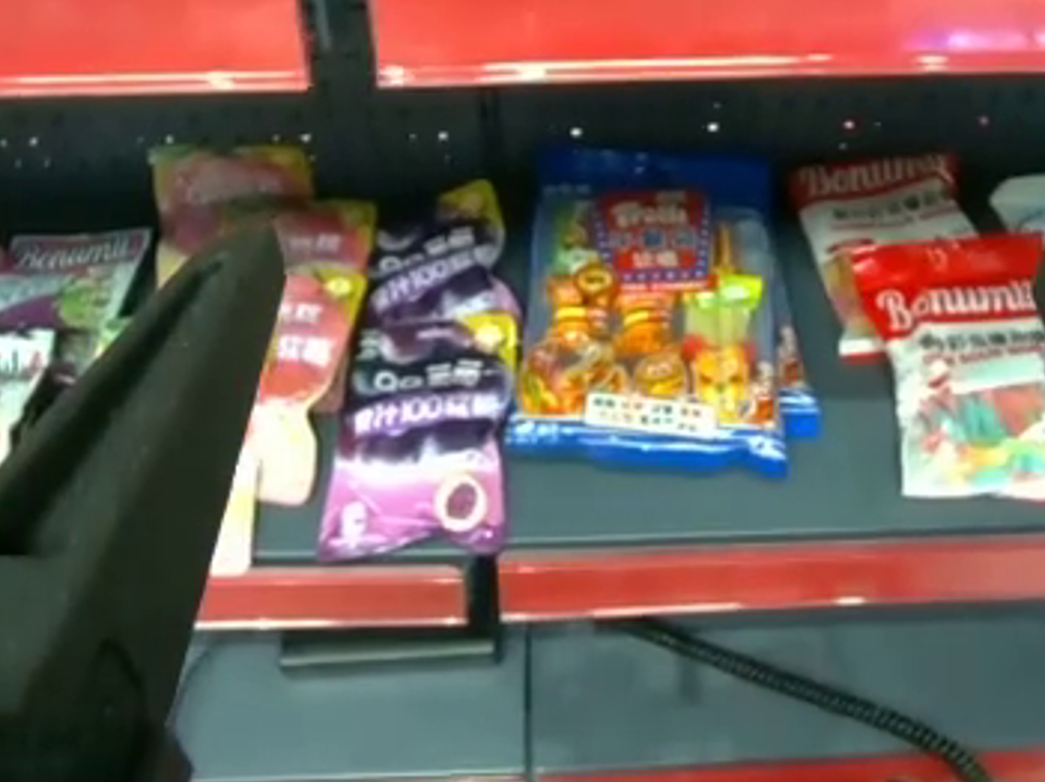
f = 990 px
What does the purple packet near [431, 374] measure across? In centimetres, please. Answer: Just about 9.0 centimetres.
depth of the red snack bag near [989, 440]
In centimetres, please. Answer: Maybe 53.4 centimetres.
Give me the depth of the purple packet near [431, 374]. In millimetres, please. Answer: Its depth is about 568 millimetres.
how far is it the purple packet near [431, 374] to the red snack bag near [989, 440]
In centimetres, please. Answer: Just about 31.2 centimetres.
